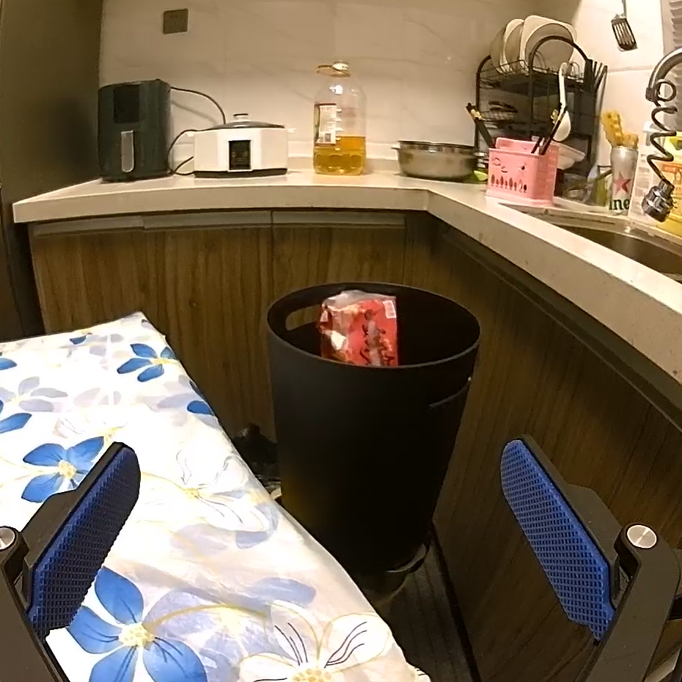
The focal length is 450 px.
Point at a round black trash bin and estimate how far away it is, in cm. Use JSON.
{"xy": [364, 438], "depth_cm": 39.2}
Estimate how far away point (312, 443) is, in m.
0.42
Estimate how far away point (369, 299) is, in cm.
52.1
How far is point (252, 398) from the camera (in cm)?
111.9
